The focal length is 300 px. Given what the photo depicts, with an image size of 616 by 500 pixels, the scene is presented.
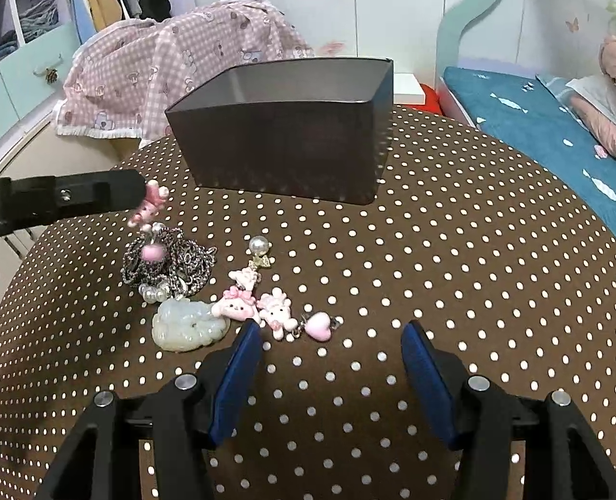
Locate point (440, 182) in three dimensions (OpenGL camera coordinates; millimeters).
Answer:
(89, 47, -185)

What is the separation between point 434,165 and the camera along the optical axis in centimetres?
19.8

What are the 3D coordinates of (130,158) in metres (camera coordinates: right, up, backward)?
(-0.211, 0.106, -0.293)

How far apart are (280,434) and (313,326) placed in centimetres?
4.9

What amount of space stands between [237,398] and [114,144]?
1.133 m

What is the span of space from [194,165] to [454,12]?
1376 mm

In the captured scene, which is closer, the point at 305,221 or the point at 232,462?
the point at 232,462

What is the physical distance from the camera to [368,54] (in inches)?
45.05

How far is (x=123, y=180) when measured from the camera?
11.2 centimetres

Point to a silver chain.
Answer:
(173, 260)

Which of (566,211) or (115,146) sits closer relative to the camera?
(566,211)

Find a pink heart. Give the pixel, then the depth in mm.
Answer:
(321, 328), 124 mm

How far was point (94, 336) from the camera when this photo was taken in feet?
0.480

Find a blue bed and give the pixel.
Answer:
[596,139]

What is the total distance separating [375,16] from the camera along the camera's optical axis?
992mm

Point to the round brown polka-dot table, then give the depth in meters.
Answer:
(476, 274), 0.136 meters

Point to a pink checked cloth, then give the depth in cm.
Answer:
(187, 62), 62.3 cm

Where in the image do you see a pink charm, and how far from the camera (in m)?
[151,202], 0.128 m

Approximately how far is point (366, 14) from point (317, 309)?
138.8 cm

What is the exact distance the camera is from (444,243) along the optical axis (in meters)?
0.152

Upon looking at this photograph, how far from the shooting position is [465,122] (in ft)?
2.804

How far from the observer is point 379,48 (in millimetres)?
1113

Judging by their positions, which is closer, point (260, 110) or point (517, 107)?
point (260, 110)
